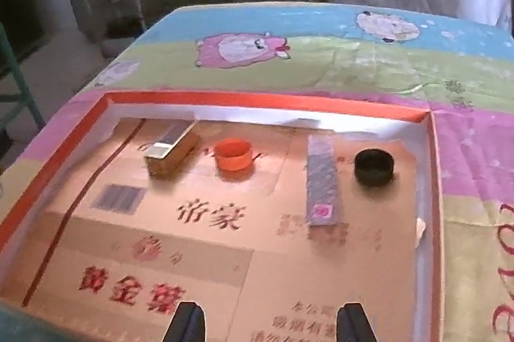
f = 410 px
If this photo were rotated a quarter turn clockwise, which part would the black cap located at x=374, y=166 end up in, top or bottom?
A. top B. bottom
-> B
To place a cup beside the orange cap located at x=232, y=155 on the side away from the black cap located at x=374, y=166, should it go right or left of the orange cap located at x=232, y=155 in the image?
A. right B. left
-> B
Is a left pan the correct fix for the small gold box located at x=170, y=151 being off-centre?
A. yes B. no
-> A
